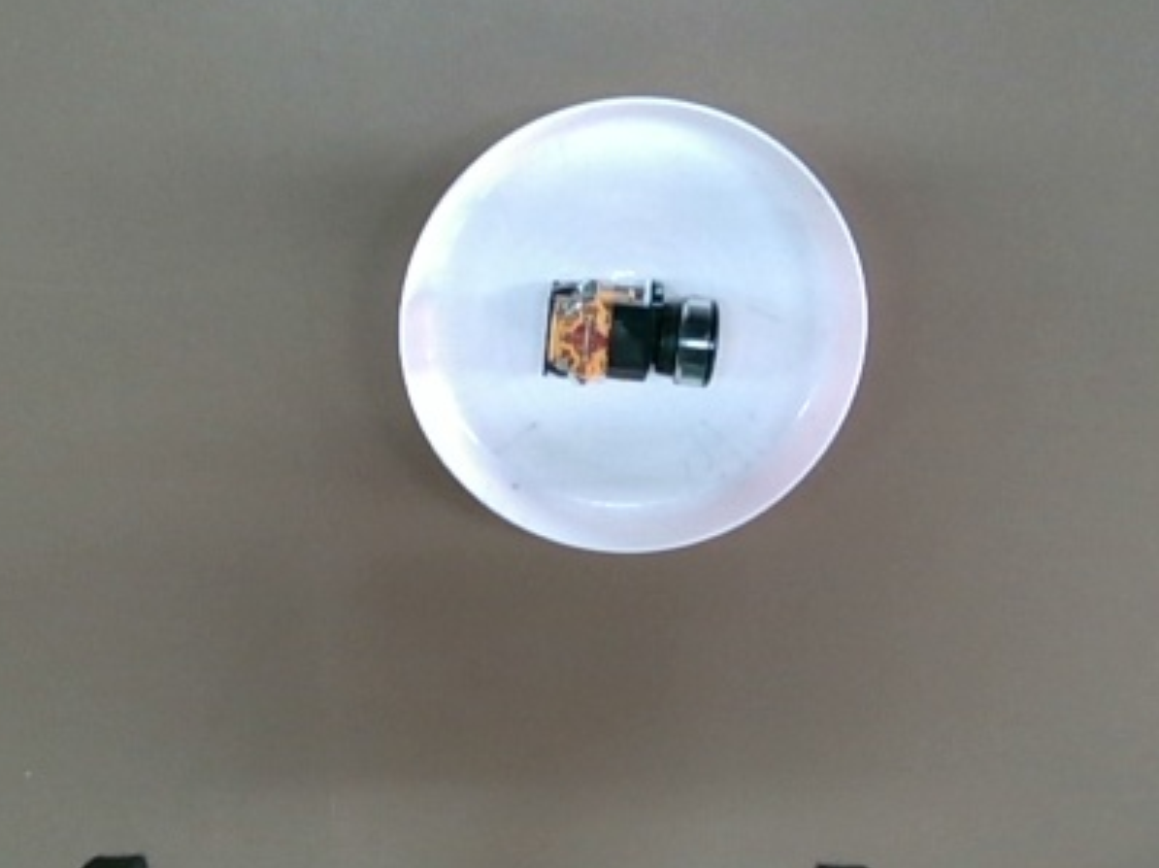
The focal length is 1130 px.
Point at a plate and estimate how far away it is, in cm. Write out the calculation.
Location: (671, 193)
Edges: (400, 326), (866, 326)
Apparent size = 866 - 400 = 466 px
Real size ~ 18.5 cm
Distance = focal length * real size / apparent size = 1130 * 18.5 / 466 = 44.9 cm
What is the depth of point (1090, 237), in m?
0.447
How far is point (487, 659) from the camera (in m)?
0.519
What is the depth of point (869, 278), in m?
0.452
